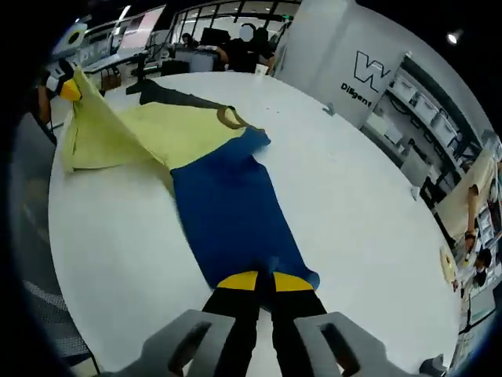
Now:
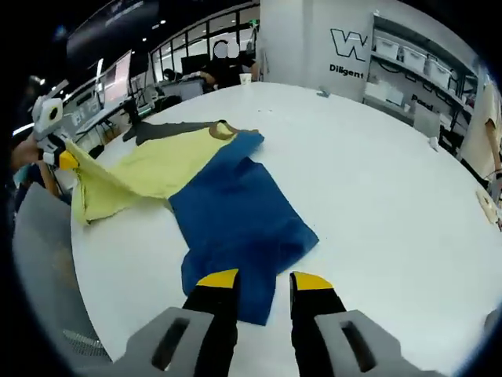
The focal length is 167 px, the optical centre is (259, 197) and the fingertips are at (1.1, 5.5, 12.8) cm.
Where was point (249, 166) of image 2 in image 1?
[252, 164]
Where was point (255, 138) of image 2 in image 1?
[261, 139]
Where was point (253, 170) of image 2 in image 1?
[256, 171]
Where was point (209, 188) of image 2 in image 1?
[212, 173]
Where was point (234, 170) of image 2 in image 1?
[239, 164]
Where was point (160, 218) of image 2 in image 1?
[153, 188]
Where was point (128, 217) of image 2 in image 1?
[117, 176]
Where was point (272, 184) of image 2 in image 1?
[271, 191]
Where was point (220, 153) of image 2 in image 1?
[229, 144]
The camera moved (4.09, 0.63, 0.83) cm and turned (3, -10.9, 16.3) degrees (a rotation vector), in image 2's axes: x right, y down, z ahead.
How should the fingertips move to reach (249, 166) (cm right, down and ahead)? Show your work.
Same point in image 1: (252, 164)
Lens distortion: small
Without the rotation = (252, 164) rotated by (-3, 10.9, -16.3) degrees = (276, 172)
Disparity in x = 276 − 249 = 27 px
Pixels from centre = 276 − 259 = 17 px
Depth = (focal length × move right − pixels from centre × move ahead) ÷ disparity = (167 × 4.09 − 17 × 0.83) ÷ 27 = (683.03 − 14.11) ÷ 27 = 668.92 ÷ 27 = 24.8 cm
Right of the camera ≈ -1.6 cm
Down from the camera ≈ -4.7 cm
Offset = (right, down, depth) − fingertips = (-1.6, -4.7, 24.8) − (1.1, 5.5, 12.8) = (-2.7, -10.2, 12.0) cm
If I closed now, would that point be between the fingertips? no
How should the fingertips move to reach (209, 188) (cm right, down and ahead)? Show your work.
Same point in image 1: (212, 173)
Lens distortion: small
Without the rotation = (212, 173) rotated by (-3, 10.9, -16.3) degrees = (241, 192)
Disparity in x = 241 − 209 = 32 px
Pixels from centre = 241 − 259 = -18 px
Depth = (focal length × move right − pixels from centre × move ahead) ÷ disparity = (167 × 4.09 − (-18) × 0.83) ÷ 32 = (683.03 − (-14.94)) ÷ 32 = 697.97 ÷ 32 = 21.8 cm
Right of the camera ≈ -6.8 cm
Down from the camera ≈ -1.2 cm
Offset = (right, down, depth) − fingertips = (-6.8, -1.2, 21.8) − (1.1, 5.5, 12.8) = (-7.9, -6.7, 9.0) cm
If I closed now, would that point be between the fingertips? no
